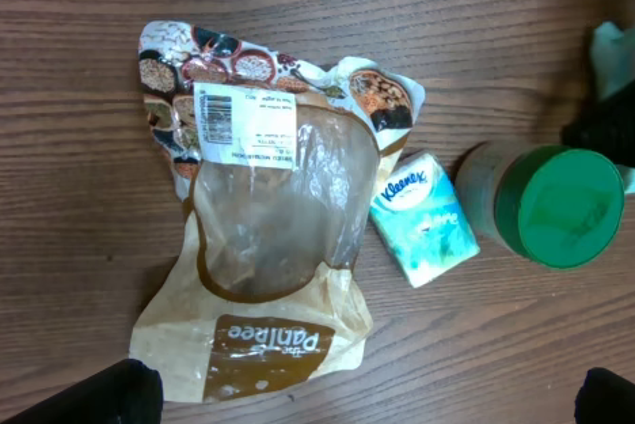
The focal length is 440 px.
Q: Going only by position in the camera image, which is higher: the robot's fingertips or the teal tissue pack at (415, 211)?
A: The teal tissue pack at (415, 211)
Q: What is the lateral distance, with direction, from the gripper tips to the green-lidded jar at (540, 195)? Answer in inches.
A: Right 3.6 inches
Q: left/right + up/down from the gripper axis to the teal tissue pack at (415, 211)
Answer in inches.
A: Right 1.2 inches, down 1.5 inches
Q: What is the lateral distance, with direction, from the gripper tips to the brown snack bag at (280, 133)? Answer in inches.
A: Left 1.7 inches
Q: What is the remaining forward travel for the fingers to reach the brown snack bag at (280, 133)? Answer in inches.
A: Approximately 5.9 inches
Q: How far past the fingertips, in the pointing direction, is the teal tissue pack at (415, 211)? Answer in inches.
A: Approximately 7.2 inches
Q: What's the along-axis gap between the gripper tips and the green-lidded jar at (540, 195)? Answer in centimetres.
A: Approximately 14.4 centimetres
